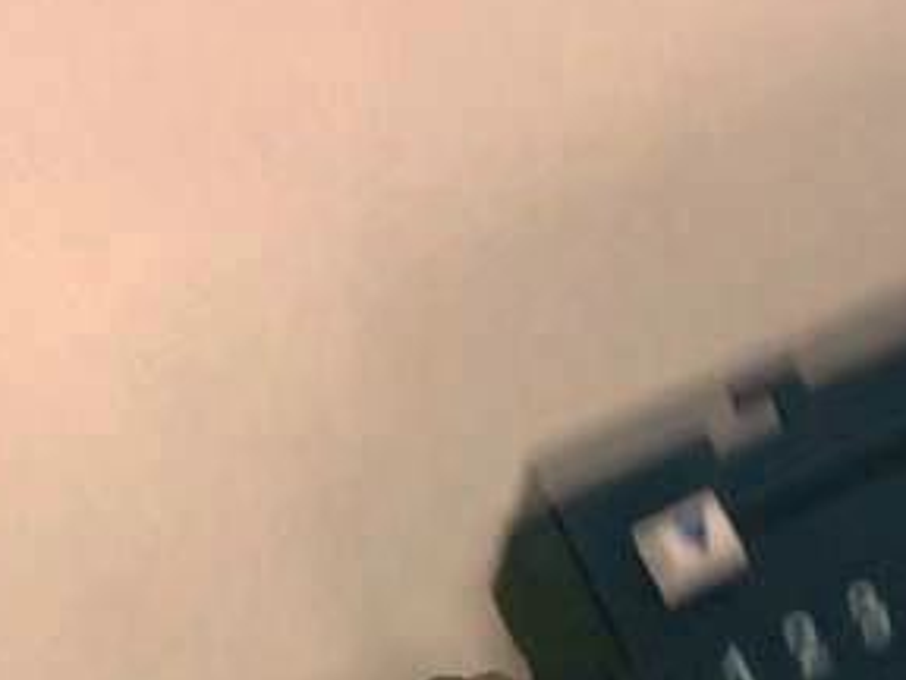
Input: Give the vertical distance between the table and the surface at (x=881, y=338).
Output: 87mm
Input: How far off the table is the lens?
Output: 369mm
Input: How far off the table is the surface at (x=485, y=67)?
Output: 0mm
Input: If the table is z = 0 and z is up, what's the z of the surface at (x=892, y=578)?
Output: 88mm
